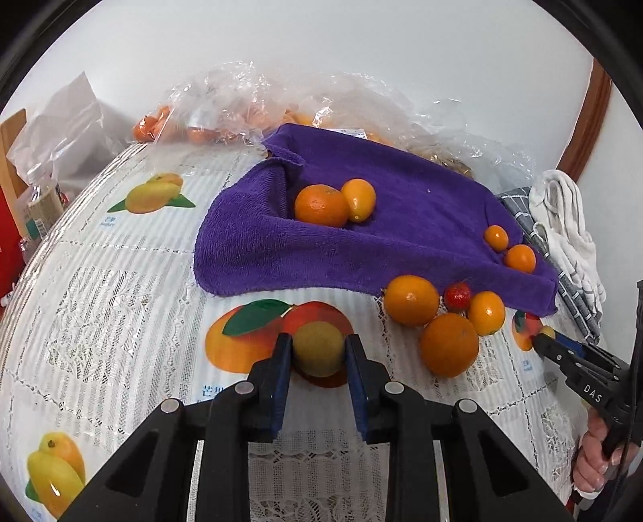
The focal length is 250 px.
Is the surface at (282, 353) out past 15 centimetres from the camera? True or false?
false
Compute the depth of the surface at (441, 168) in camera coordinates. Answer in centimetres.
I'd estimate 29.9 centimetres.
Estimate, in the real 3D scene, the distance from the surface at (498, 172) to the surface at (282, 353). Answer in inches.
Somewhere around 18.8 inches.
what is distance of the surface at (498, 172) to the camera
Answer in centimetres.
Around 33.3 centimetres.
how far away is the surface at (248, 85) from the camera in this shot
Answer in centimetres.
Somewhere near 24.4 centimetres.
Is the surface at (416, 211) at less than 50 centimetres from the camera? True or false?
true
